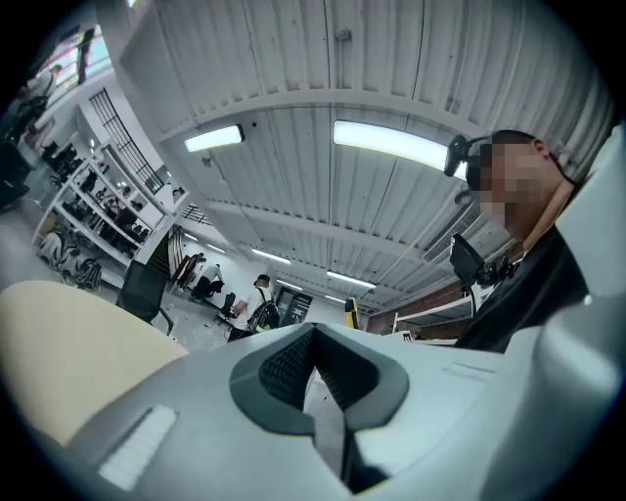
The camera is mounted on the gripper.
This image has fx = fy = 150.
Input: Estimate the camera's range to the spot at column 315, row 309.
Output: 5.58 m.
Input: Camera-to-spot at column 191, row 167 range?
Output: 2.43 m.
Input: Which object, the spot at column 249, row 276 or the spot at column 249, row 167, has more distance to the camera?
Output: The spot at column 249, row 276.
Input: For this image, determine the depth of the spot at column 234, row 202.
Output: 3.03 m.
Input: Depth reading at the spot at column 263, row 193?
Output: 2.50 m.
